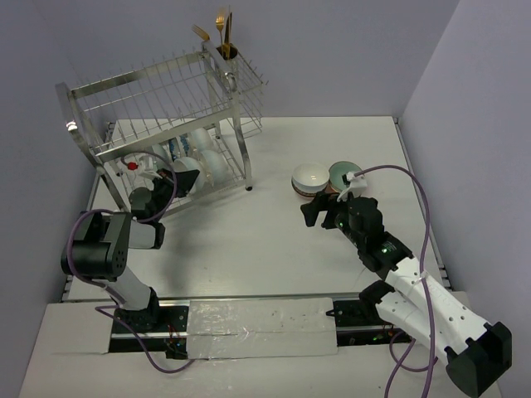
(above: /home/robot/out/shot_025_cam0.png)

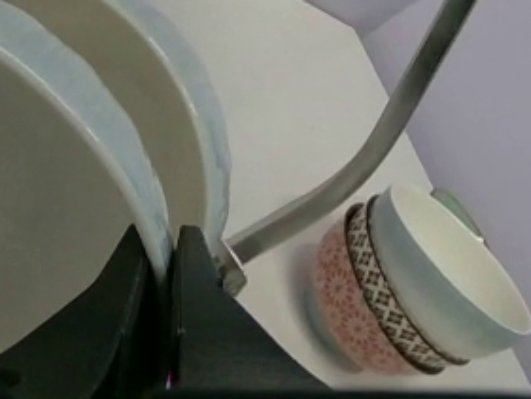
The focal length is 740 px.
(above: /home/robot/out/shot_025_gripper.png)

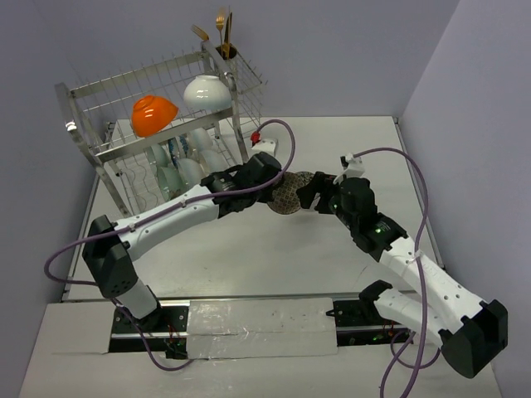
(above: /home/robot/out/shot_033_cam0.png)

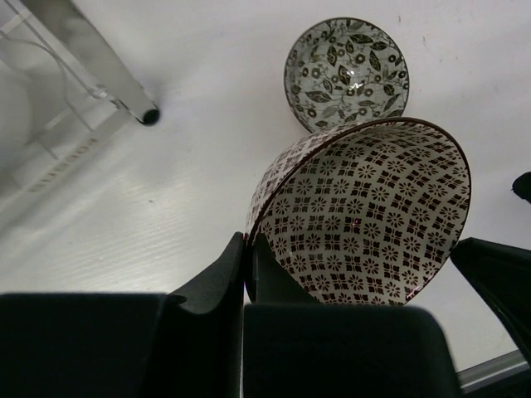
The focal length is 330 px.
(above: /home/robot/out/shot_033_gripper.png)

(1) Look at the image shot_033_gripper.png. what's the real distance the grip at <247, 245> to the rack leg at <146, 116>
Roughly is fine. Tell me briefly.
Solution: About 24 cm apart.
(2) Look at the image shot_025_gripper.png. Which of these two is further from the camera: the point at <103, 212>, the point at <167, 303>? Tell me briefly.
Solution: It would be the point at <103, 212>.
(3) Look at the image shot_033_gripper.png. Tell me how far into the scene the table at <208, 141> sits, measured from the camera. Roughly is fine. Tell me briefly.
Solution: Somewhere near 33 cm.
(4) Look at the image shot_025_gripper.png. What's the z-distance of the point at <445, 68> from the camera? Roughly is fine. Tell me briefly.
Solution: It's roughly 91 cm from the lens.
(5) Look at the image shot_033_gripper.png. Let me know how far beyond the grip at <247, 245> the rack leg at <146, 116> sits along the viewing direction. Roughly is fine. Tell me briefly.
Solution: It's 19 cm deeper.
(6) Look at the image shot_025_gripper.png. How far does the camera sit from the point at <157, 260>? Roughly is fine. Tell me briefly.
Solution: Roughly 12 cm.
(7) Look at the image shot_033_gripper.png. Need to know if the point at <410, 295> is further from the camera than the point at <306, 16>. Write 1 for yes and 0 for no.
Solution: 0
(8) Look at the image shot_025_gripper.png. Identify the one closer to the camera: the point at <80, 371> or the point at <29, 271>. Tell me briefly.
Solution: Going with the point at <80, 371>.
